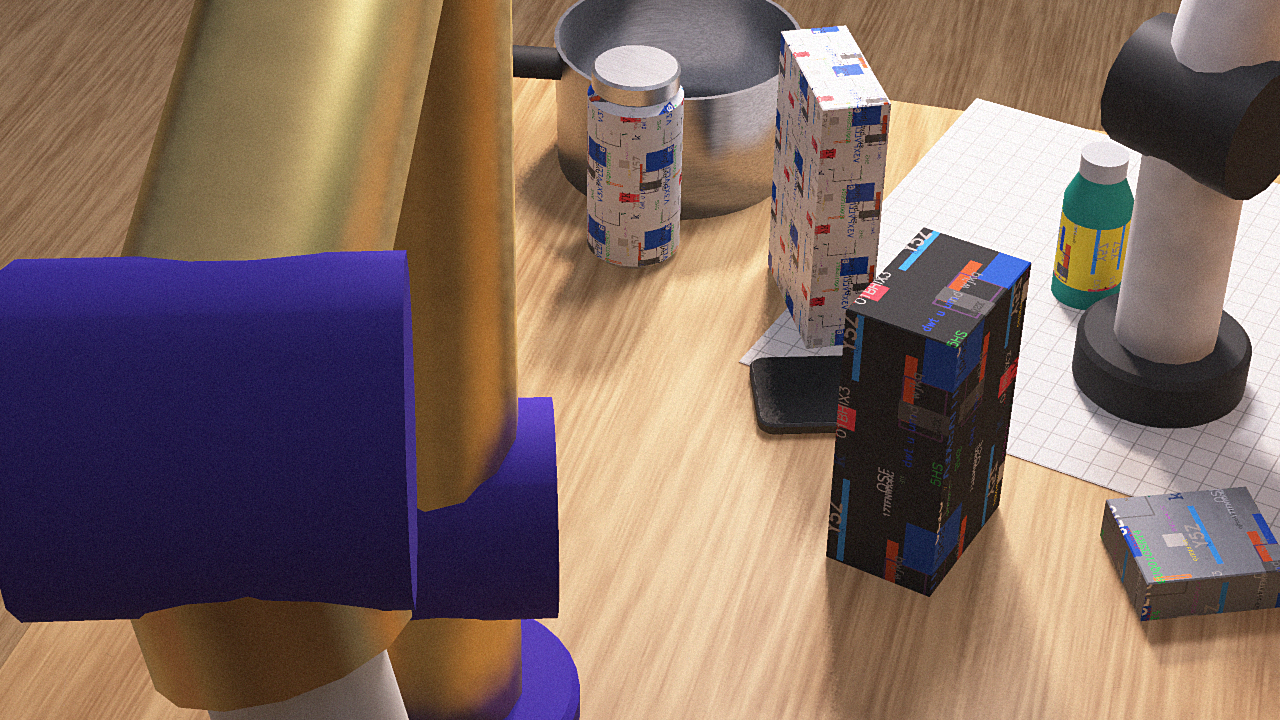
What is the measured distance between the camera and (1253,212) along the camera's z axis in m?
1.693

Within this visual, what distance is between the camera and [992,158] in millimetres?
1744

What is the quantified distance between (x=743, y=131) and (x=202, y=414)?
998 mm

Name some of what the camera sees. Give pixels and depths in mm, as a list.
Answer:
- box (925, 408): 1302 mm
- jar (634, 156): 1568 mm

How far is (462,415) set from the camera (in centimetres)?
111.3

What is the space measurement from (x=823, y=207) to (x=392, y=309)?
2.699 feet

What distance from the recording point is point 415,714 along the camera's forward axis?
1.219 m

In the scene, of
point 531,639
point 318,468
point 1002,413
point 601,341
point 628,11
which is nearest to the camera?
point 318,468

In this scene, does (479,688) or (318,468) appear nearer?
(318,468)

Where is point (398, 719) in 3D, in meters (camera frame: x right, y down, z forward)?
(-0.074, 0.110, 0.759)

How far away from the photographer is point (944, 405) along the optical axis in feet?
4.245

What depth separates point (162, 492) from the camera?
0.680 metres

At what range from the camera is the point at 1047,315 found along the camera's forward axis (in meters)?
1.590

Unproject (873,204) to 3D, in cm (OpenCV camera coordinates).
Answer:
(14.2, -9.4, 150.0)

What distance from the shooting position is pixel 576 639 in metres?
1.340

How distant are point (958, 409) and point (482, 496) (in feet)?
0.959

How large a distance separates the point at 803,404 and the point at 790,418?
1.6 cm

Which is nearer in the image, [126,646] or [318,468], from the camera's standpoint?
[318,468]
